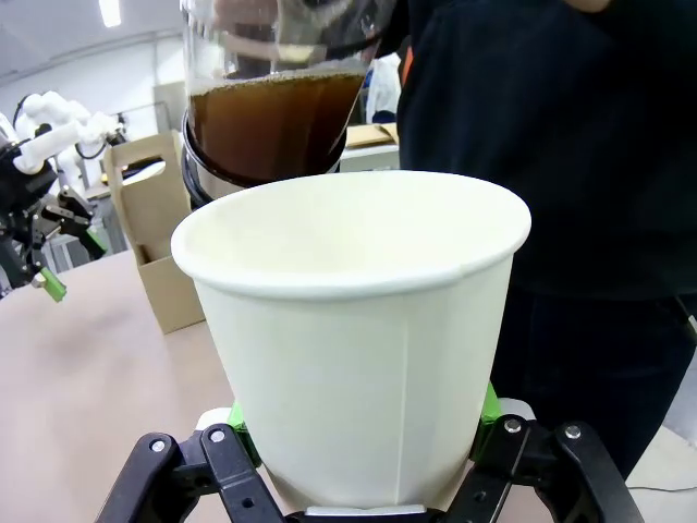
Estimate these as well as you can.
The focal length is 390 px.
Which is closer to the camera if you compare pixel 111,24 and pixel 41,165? pixel 41,165
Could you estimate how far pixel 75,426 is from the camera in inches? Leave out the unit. 11.6
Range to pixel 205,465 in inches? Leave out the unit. 3.6
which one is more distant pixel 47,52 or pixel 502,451 pixel 47,52
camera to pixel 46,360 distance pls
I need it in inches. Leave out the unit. 15.7
